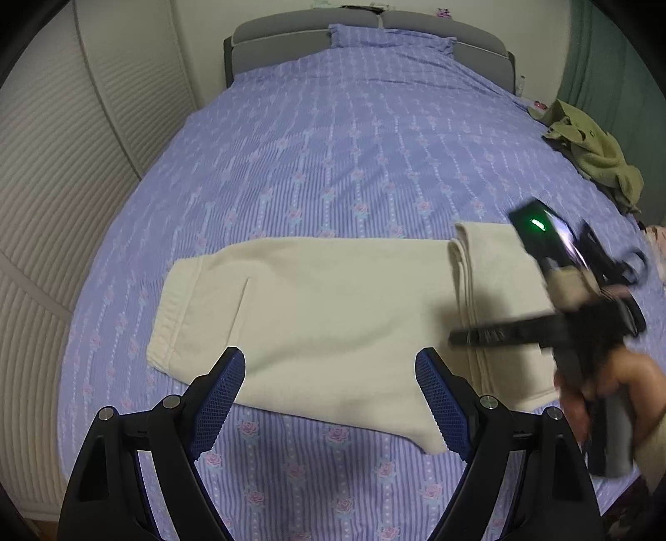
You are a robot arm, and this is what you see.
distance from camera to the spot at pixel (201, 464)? 21.8cm
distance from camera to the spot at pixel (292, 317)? 28.7cm
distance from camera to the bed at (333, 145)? 47.4cm
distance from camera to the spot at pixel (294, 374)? 25.4cm
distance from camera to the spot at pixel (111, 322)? 30.8cm
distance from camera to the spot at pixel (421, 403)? 23.2cm
